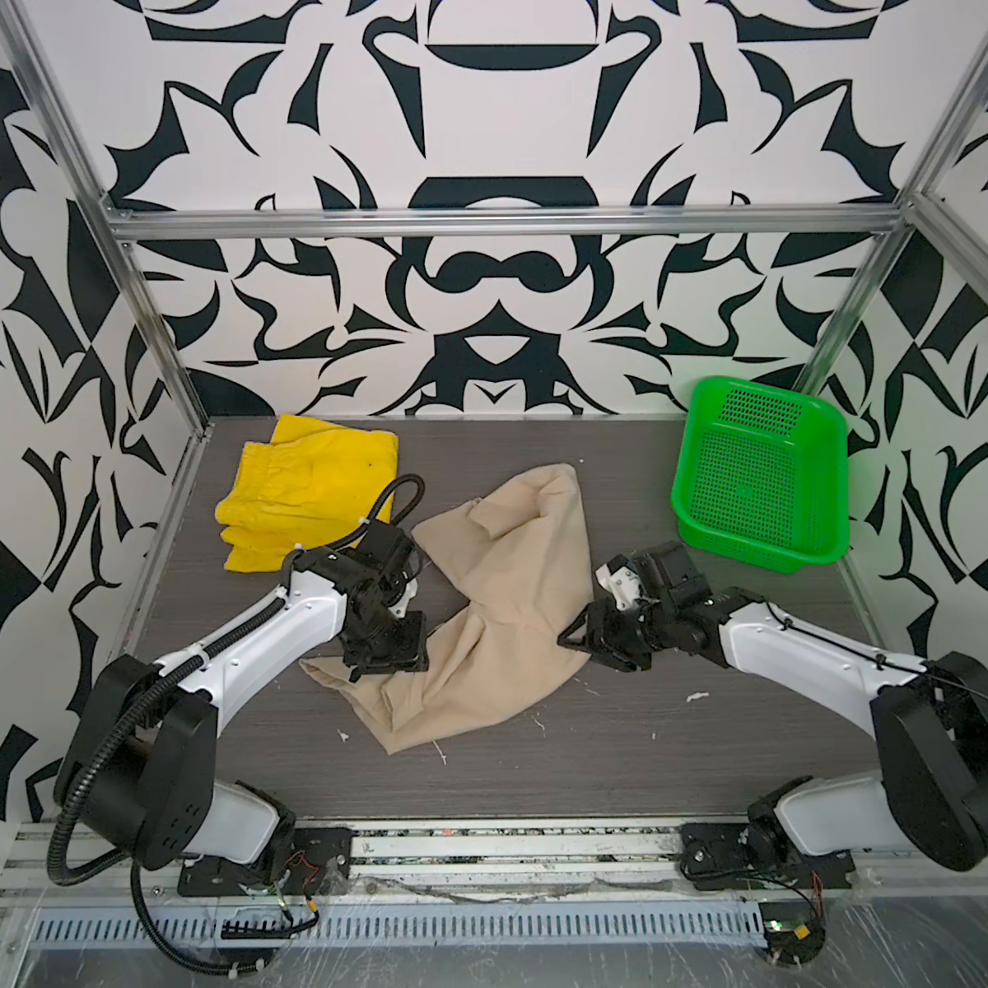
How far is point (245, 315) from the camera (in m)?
1.10
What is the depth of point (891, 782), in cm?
46.7
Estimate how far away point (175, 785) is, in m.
0.43
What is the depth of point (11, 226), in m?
0.77
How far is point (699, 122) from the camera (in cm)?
87.0
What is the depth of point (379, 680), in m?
0.82
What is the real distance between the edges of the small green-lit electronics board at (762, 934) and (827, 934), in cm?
6.8
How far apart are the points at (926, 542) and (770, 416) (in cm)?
36.0
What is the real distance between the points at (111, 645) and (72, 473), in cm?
28.4
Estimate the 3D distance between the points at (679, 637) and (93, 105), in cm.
102.3
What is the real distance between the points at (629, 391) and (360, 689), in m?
0.78
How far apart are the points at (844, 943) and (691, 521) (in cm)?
54.1
